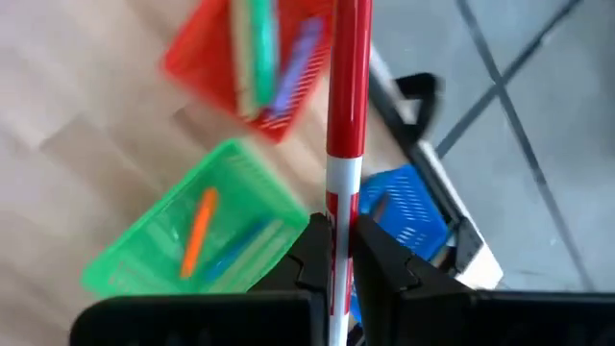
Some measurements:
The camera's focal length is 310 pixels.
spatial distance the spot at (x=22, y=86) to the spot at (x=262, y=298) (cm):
30.3
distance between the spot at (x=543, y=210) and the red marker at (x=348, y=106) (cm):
214.8
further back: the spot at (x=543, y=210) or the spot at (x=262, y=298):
spot at (x=543, y=210)
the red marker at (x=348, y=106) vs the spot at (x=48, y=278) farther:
spot at (x=48, y=278)
